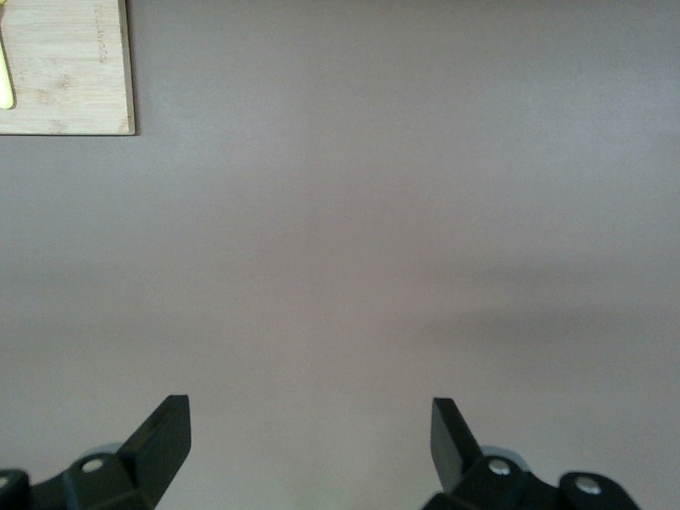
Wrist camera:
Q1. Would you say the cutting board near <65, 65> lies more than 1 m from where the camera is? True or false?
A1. False.

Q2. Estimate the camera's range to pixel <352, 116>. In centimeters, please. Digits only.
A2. 54.6

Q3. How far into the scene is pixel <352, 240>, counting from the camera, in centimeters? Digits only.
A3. 57.7

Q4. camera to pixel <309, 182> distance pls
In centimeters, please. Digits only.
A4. 56.3

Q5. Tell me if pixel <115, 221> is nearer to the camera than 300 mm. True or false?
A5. False.

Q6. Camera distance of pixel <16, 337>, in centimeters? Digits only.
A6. 61.8

